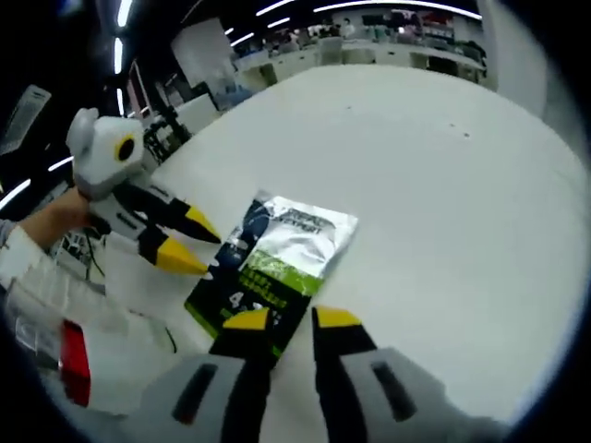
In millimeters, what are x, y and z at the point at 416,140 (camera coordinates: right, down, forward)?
(171, -111, 212)

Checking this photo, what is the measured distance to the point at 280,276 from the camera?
0.157 m

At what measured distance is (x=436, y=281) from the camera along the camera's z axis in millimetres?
113

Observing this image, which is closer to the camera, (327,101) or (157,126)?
(327,101)

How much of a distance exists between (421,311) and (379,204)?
0.106 m

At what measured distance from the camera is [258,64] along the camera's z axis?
2481 millimetres

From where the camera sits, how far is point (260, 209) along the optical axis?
215mm

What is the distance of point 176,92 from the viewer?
10.307 feet

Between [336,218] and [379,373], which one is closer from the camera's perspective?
[379,373]

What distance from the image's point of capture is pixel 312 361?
11.0cm

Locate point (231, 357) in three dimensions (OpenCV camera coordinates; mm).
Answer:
(-26, 58, 64)

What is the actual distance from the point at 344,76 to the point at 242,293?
2.274 ft

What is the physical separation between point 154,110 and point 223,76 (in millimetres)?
3732

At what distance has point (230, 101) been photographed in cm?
312.9

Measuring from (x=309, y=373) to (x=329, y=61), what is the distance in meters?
1.980

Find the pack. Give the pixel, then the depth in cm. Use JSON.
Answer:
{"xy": [277, 268], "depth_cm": 16.2}

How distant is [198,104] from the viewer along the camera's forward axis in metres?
1.554
